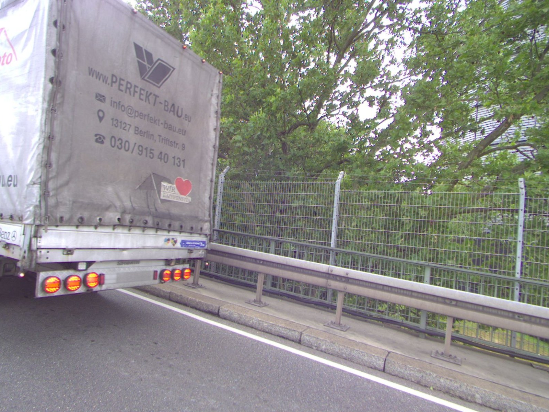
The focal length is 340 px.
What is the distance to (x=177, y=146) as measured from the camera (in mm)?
3978

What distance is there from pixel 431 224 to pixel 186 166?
4.31 metres

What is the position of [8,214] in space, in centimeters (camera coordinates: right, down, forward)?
(-230, 7, 280)

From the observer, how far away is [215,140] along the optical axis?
449 cm

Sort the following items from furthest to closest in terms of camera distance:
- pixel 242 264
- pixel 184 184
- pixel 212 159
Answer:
pixel 242 264
pixel 212 159
pixel 184 184

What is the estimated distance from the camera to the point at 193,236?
4.18 meters

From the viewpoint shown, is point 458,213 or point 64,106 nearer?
point 64,106

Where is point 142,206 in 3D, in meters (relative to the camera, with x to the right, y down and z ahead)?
(-1.40, 0.01, 3.51)

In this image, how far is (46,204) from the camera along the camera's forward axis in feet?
8.49

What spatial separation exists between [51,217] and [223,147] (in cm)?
253

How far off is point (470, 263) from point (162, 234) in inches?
174

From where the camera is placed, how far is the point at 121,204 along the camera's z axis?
324 centimetres

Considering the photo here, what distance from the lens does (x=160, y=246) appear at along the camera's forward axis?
12.0 feet

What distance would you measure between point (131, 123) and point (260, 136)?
4.36m

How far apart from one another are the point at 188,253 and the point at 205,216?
0.51 m

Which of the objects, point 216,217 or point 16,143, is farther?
point 216,217

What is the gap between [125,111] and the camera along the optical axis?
11.0ft

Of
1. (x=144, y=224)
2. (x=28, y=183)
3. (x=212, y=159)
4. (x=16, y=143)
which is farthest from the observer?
(x=212, y=159)

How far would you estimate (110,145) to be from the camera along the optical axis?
3201mm

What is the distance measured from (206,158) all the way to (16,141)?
2075 millimetres

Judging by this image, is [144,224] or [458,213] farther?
[458,213]

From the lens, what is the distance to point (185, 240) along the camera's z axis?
4002mm

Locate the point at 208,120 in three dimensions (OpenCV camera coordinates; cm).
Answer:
(-86, -107, 440)
